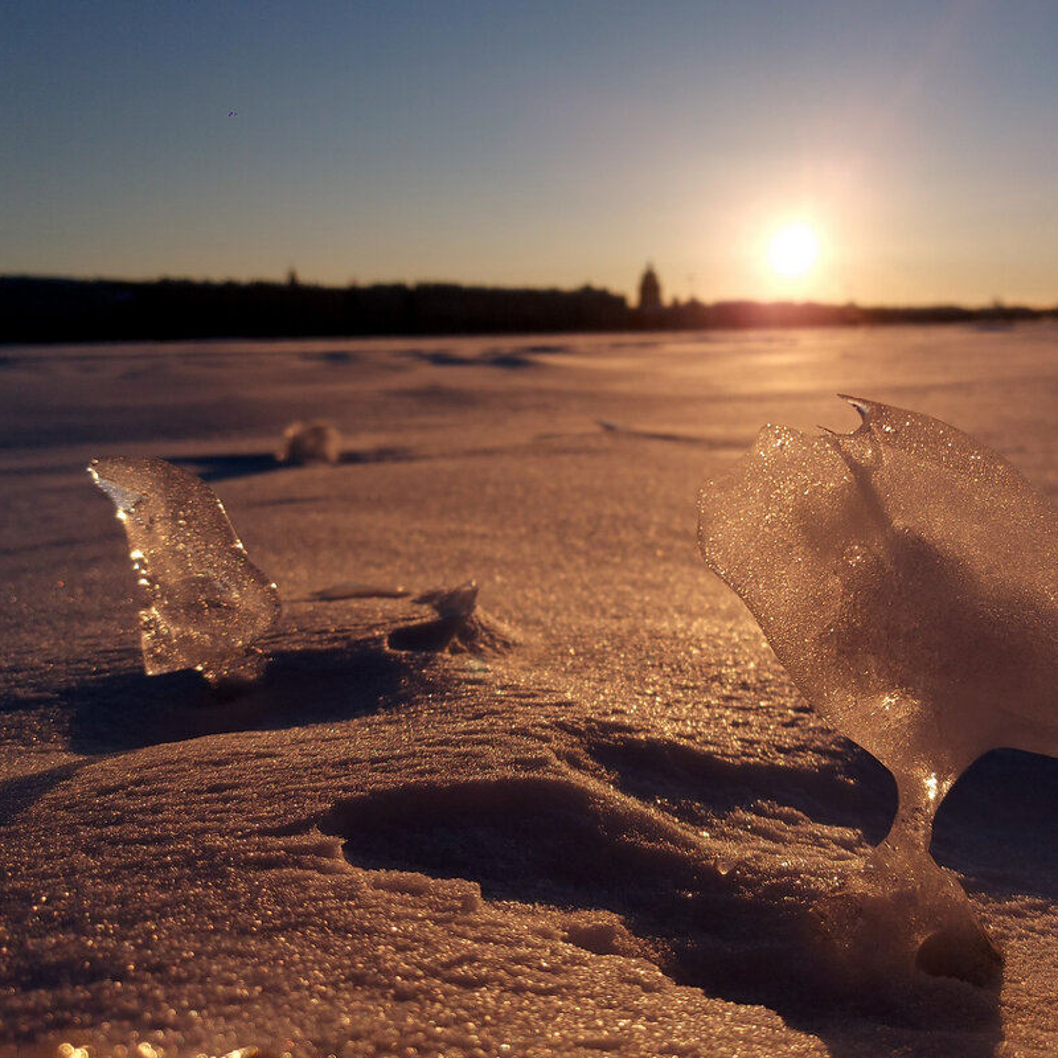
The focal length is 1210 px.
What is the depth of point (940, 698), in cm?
28.4
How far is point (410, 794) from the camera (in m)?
0.320
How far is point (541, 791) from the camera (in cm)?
32.4
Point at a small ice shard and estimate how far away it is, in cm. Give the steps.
Position in the image: (933, 636)
Opposite edges: (852, 398), (995, 975)
Apparent span = √((995 - 852)² + (975 - 398)²) = 594 px
Physical span ≈ 14.0 cm
Depth = focal length · physical span / apparent span = 1210 · 14.0 / 594 = 28.5 cm
